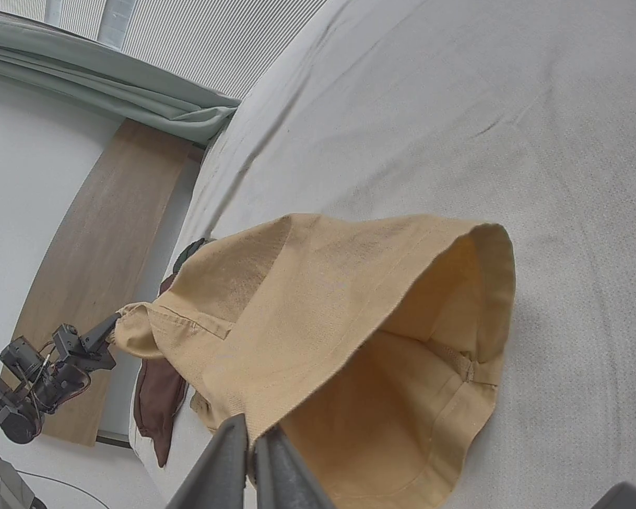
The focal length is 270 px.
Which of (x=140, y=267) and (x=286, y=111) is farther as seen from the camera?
(x=140, y=267)

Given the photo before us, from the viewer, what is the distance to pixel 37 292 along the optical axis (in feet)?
2.020

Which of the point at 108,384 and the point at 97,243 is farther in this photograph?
the point at 97,243

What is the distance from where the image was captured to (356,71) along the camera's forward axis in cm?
40.5

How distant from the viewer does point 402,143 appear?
0.272 m

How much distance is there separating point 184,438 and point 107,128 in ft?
4.830

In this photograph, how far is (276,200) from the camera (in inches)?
17.57

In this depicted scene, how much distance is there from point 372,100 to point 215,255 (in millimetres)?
284

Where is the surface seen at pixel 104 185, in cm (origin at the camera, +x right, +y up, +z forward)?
(-90.2, 32.3, 91.9)

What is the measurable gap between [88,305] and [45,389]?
2.187 feet

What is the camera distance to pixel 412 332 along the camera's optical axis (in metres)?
0.172

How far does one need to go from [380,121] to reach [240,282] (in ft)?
0.811

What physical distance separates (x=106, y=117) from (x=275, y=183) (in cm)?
130.2

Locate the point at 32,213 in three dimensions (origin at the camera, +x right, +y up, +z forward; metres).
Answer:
(-1.130, 0.200, 0.700)

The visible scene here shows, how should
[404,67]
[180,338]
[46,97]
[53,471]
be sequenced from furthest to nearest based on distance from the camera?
[46,97] → [53,471] → [404,67] → [180,338]

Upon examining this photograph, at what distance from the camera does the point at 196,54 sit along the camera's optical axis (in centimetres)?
97.3

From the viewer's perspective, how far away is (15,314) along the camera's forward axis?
55.5 cm

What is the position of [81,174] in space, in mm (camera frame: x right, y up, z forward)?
(-1042, 394, 898)

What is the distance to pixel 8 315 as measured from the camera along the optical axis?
1.759 ft

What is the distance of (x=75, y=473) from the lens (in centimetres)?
50.3

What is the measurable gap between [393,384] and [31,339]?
1.087m

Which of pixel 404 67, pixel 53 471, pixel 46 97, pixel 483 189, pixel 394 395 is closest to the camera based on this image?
pixel 394 395

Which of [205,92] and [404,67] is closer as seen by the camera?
[404,67]
